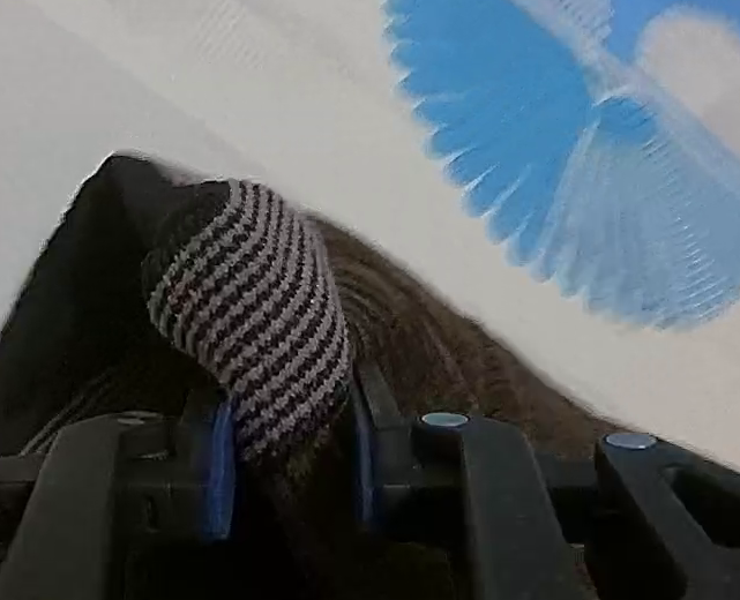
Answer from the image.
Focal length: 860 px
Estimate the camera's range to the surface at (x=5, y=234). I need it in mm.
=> The depth is 249 mm.
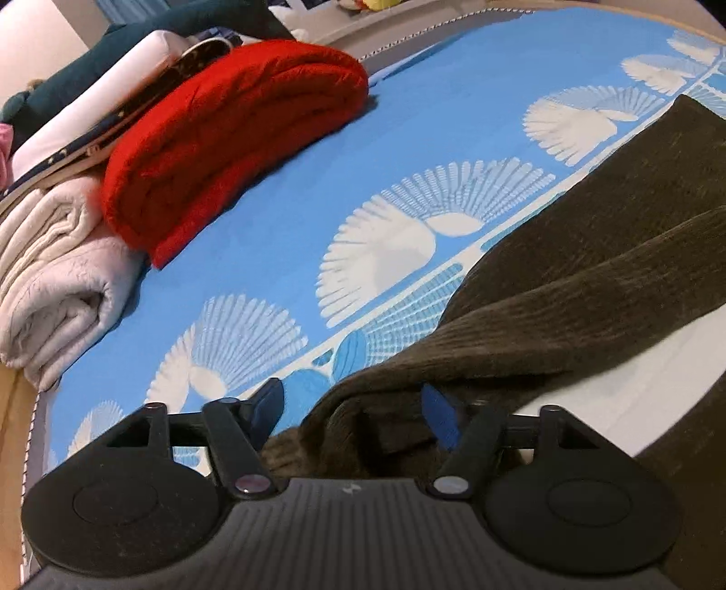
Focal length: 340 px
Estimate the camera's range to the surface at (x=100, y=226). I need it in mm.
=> The depth is 567 mm.
